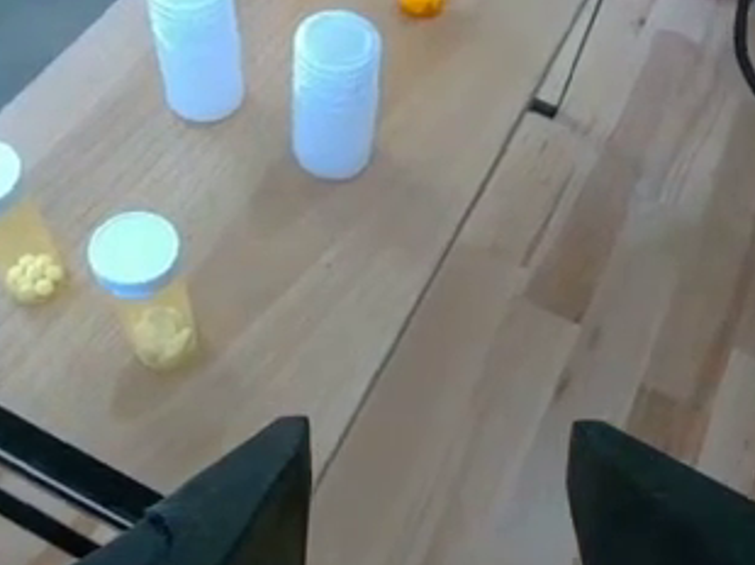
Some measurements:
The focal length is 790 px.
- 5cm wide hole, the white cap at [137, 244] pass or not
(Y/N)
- Y
